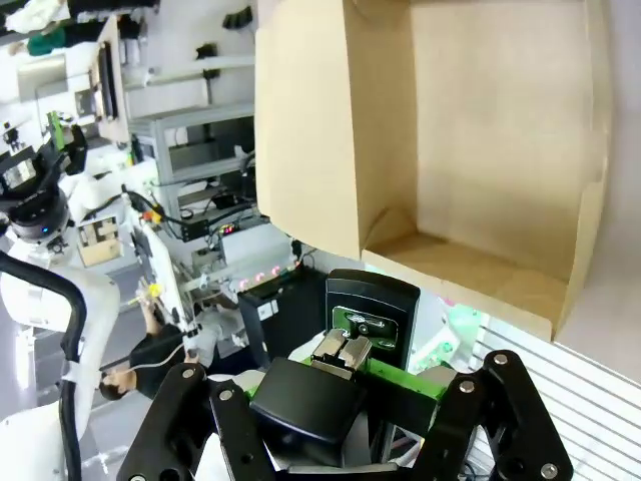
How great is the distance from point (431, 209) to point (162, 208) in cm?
162.5

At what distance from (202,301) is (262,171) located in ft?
6.08

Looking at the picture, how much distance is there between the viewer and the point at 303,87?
0.31 meters

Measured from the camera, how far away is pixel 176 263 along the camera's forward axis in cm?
191.4

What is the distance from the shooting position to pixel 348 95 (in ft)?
0.90

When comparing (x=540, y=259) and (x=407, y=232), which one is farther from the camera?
(x=407, y=232)

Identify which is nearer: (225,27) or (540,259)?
(540,259)

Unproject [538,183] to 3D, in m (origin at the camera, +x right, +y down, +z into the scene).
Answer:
(0.173, -0.050, 0.250)

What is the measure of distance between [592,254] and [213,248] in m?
2.02

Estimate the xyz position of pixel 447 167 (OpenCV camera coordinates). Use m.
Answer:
(0.117, -0.073, 0.316)

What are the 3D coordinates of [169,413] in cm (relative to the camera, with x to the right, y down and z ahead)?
(-4.3, 4.7, 9.1)

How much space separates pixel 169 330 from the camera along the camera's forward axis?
2.12m

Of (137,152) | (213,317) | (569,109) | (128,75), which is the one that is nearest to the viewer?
(569,109)

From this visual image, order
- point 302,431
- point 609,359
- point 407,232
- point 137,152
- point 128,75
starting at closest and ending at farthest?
point 302,431, point 609,359, point 407,232, point 128,75, point 137,152

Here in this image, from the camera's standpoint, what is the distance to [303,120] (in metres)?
0.33

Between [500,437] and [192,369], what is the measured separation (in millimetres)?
100

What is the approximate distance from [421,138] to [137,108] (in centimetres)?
392.9

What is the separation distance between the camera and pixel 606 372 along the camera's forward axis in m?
0.35

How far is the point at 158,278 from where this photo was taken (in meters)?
2.05

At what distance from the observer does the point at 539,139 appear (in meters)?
0.24

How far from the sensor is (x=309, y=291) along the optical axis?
201.4 cm

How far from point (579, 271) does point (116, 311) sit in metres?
0.53

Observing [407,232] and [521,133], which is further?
[407,232]
